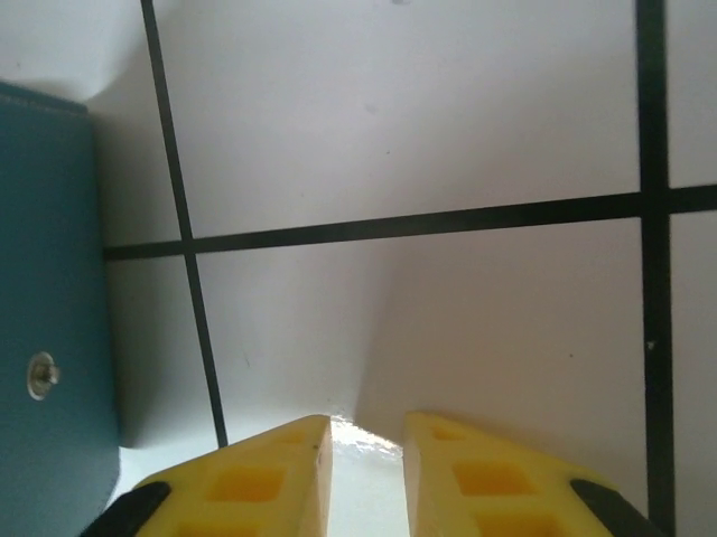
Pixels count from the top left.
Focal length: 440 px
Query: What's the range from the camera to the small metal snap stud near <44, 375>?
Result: 0.102 meters or so.
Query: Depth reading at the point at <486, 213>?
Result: That's 0.079 meters.
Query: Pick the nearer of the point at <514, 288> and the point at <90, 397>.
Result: The point at <514, 288>, by the look of it.
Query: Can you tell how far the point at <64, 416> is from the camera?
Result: It's 0.110 meters away.
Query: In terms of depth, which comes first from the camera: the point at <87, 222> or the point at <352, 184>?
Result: Closer: the point at <352, 184>
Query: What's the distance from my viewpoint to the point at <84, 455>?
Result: It's 0.119 meters away.
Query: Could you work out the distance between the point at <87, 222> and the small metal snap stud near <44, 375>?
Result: It comes to 0.040 meters.
